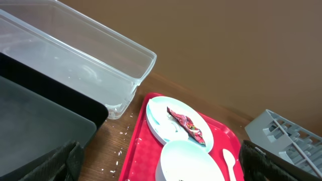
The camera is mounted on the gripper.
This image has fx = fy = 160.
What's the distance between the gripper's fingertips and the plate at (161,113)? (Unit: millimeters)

320

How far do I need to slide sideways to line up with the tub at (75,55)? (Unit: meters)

left: 0.148

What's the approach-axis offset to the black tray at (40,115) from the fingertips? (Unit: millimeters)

146

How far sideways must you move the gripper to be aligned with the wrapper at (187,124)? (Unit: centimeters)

right: 6.4

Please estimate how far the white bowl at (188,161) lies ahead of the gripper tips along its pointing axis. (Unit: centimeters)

14.0

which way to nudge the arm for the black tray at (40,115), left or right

left

